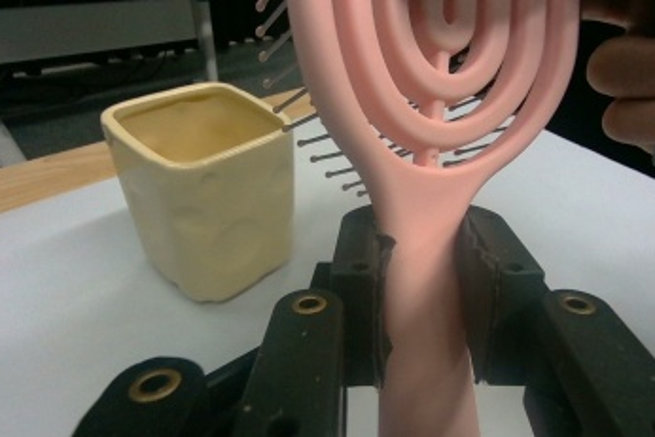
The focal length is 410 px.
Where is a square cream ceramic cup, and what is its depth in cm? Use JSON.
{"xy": [201, 144], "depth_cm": 27.6}
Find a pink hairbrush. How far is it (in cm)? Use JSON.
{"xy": [362, 44], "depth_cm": 7.5}
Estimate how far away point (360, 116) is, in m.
0.080
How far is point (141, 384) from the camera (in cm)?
5.8
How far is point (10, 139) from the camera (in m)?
1.311
